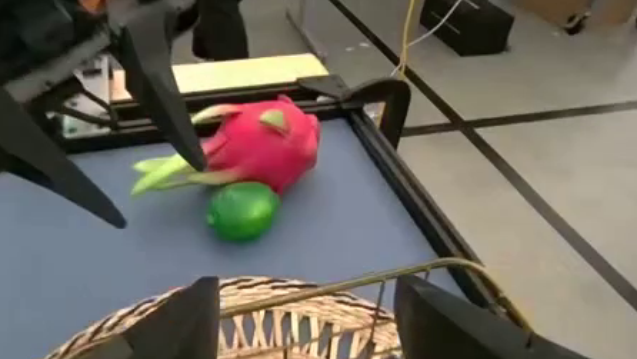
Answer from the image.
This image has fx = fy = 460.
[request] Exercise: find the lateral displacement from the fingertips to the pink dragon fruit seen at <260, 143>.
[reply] Left 1.3 centimeters.
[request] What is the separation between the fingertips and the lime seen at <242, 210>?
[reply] About 29.4 centimeters.
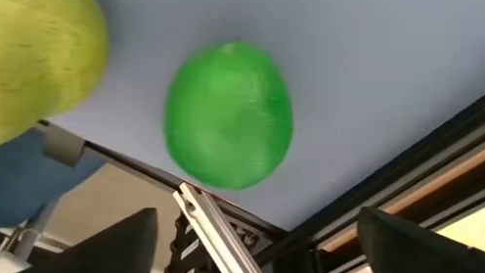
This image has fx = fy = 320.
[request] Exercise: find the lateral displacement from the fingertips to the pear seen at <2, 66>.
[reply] Left 9.4 centimeters.
